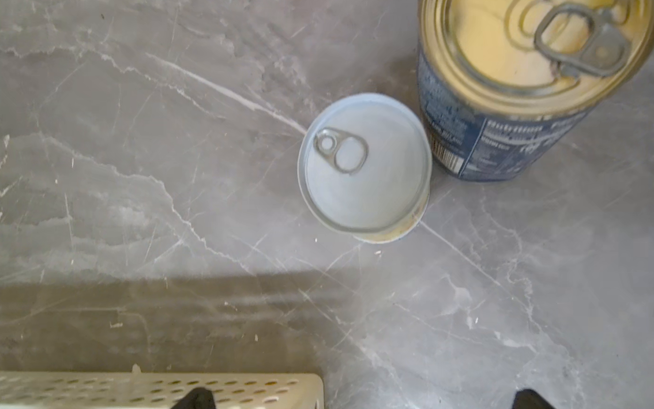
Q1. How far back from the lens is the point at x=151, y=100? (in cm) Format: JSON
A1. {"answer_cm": 30.5}

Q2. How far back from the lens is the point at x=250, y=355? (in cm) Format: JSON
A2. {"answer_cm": 24.4}

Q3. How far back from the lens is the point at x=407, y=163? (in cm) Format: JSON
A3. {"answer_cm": 17.3}

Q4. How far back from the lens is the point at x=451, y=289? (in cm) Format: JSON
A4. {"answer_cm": 21.2}

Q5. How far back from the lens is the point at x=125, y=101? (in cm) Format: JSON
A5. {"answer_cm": 31.2}

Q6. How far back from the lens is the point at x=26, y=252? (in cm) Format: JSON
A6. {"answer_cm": 31.7}

